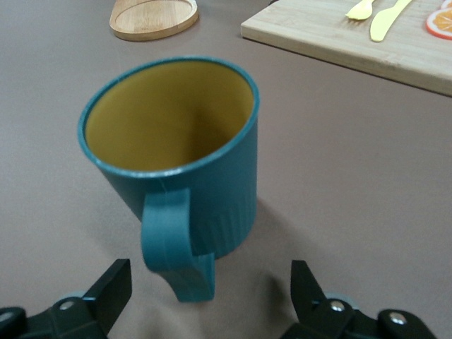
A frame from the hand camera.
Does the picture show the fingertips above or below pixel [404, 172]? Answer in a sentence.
The fingertips appear below pixel [404, 172] in the picture.
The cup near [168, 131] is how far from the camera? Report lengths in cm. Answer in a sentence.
The cup is at a depth of 17.1 cm.
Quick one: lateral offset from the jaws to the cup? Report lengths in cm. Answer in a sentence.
For the fingers to line up with the cup, the hand should shift 2.7 cm left.
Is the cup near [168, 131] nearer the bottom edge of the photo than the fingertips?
No.
